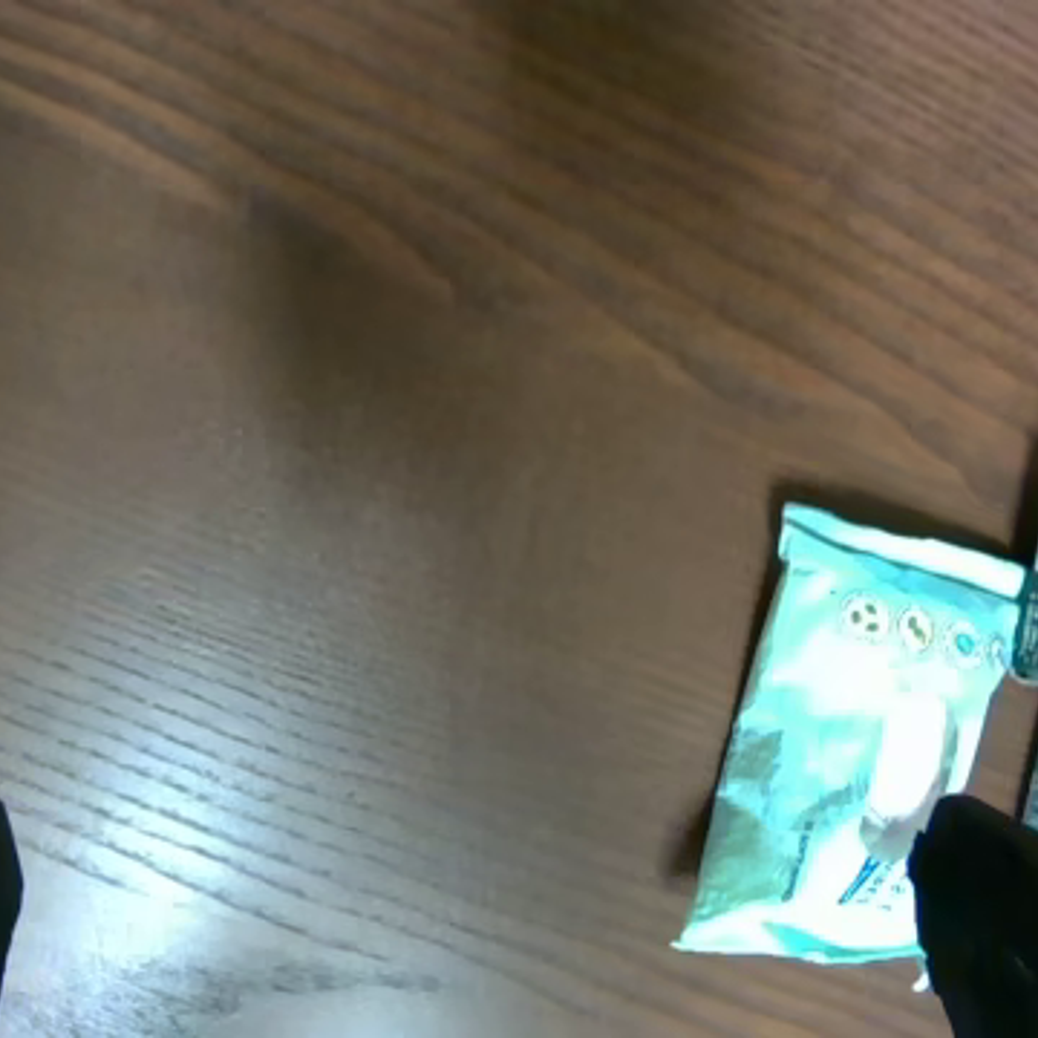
1. Tell me the actual length of the pale green packet located at 889,632.
Around 11.7 centimeters long.
